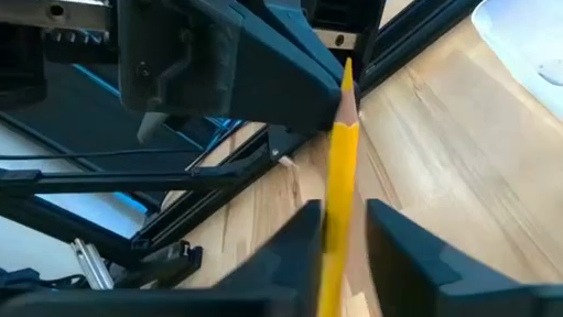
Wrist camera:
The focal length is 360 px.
<question>From point <103, 240>, how far is point <475, 234> in metres?</question>
<answer>Somewhere around 0.498 m.</answer>
<question>Estimate the camera's range to point <552, 19>. I need it in metres.</question>
<answer>Close to 0.264 m.</answer>
<question>How far is point <229, 63> away from point <320, 230> in metres?</question>
<answer>The distance is about 0.062 m.</answer>
